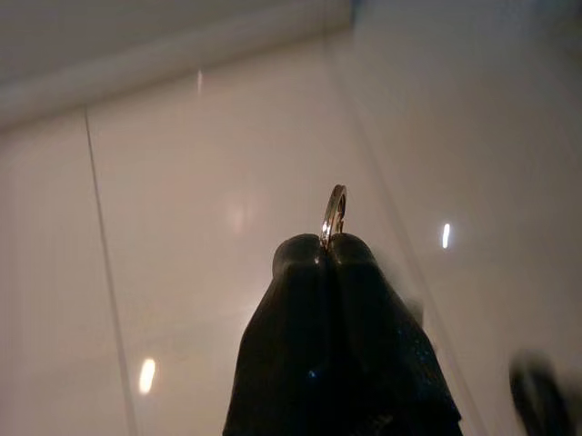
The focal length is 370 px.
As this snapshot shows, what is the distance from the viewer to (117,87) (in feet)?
3.035

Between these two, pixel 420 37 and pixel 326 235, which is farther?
pixel 420 37

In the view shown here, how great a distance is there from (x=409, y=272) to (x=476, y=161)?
0.310m

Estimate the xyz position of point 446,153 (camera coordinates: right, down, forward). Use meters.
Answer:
(0.345, -0.144, 0.842)

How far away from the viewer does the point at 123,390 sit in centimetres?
71.1

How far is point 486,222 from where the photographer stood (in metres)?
0.817

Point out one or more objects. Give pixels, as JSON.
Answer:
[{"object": "thin metal key ring", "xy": [336, 206]}]

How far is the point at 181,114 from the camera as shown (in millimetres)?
889

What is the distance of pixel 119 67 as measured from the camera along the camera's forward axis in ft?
2.858

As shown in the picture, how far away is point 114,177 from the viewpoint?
2.854 ft

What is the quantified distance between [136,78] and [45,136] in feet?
0.903

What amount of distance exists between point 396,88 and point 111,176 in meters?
0.698

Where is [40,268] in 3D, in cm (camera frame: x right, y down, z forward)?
(-57.4, 11.6, 83.5)

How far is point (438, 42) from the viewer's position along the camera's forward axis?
0.869 meters

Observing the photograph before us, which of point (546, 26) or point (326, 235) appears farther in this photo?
point (546, 26)

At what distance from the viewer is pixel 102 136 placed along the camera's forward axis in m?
0.905

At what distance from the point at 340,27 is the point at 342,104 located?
201 mm
